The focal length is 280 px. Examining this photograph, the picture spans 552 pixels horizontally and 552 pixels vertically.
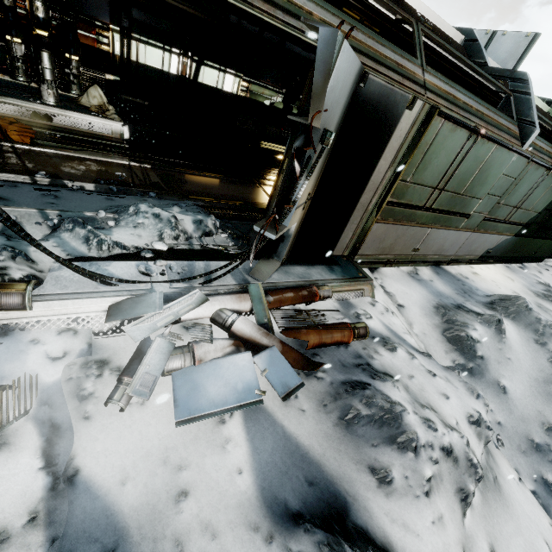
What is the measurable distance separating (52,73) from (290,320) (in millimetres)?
8696

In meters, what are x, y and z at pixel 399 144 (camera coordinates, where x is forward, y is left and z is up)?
(4.24, -1.90, 2.02)

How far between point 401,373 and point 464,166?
4.04 metres

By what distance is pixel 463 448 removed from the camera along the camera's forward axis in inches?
106

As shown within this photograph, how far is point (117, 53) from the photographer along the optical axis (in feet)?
26.9

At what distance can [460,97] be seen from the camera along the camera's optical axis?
15.4 ft

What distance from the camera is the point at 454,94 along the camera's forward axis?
4.57 m

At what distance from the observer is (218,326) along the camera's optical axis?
329 cm

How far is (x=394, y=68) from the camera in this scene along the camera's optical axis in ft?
12.3

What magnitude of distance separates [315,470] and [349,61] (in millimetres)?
3744

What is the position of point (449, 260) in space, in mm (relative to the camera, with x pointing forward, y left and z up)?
(7289, -4590, 421)

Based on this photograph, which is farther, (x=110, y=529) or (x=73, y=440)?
(x=73, y=440)

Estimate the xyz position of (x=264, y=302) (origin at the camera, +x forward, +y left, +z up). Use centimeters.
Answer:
(357, 15, -34)

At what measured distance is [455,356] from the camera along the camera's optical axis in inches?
189

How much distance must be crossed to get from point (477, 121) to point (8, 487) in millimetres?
7453

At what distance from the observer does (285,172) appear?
3891 mm

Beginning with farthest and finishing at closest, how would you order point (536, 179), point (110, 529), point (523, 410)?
1. point (536, 179)
2. point (523, 410)
3. point (110, 529)

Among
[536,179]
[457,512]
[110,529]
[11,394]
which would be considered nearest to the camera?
[110,529]

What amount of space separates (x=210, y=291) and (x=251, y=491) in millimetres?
1925

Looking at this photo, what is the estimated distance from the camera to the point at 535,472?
3830 mm

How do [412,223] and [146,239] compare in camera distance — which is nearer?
[146,239]

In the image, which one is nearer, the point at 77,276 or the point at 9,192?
the point at 77,276

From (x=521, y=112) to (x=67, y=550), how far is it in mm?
9456
